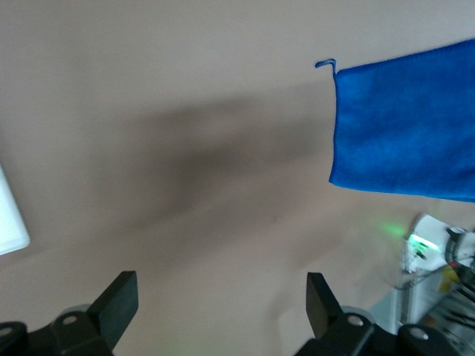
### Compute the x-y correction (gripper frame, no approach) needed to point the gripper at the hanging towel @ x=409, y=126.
It's 17.6 cm right and 10.5 cm up.

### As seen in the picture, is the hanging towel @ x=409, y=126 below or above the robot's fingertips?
In the picture, the hanging towel @ x=409, y=126 is above the robot's fingertips.

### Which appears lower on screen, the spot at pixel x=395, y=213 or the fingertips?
The fingertips are lower in the image.

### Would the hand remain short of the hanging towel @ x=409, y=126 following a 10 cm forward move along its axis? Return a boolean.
True

